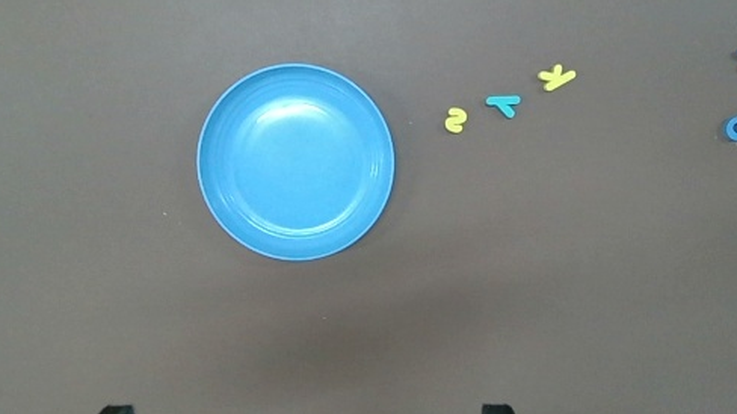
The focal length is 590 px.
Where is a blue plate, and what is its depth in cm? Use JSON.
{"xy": [298, 163], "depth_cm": 60.3}
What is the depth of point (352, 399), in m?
0.648
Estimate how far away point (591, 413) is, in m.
0.654
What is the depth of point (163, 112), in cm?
60.2
